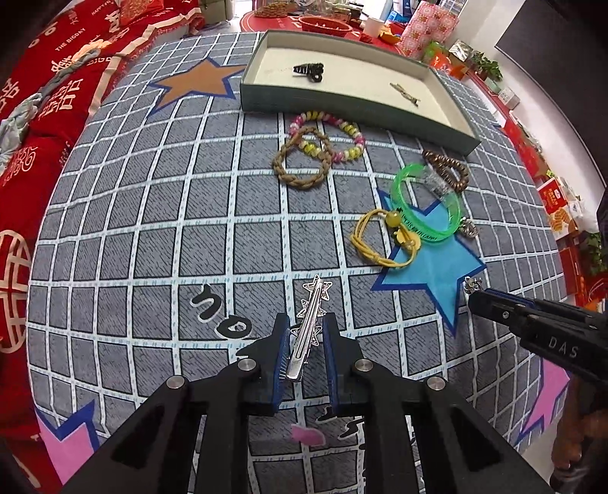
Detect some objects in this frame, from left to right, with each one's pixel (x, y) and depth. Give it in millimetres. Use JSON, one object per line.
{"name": "colorful beaded bracelet", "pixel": [311, 149], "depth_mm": 192}
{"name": "black hair claw clip", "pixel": [314, 72], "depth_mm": 227}
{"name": "brown braided bracelet", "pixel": [326, 155], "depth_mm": 193}
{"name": "shallow rectangular box", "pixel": [361, 83], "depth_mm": 249}
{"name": "yellow bracelet", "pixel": [410, 241], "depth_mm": 178}
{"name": "brown braided bracelet", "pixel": [444, 166], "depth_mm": 217}
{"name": "green plastic bracelet", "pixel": [450, 201], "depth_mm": 203}

